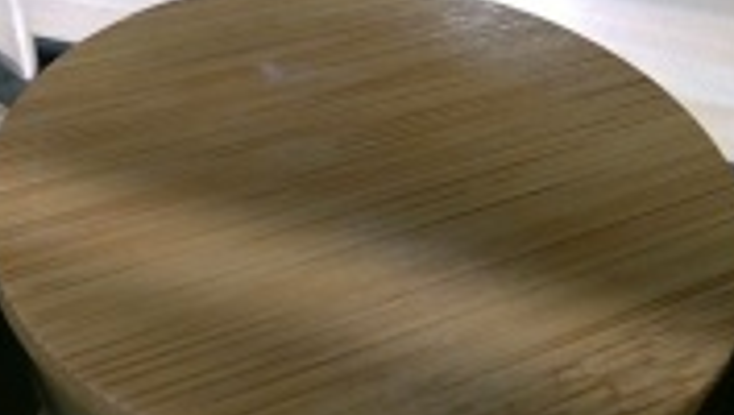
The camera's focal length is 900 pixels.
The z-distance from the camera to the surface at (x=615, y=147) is 9.1 cm.
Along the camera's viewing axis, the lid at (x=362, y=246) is 7.9 cm out.
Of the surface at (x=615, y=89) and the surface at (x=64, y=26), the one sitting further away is the surface at (x=64, y=26).
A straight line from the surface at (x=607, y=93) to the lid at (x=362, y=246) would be 3.5 cm long.
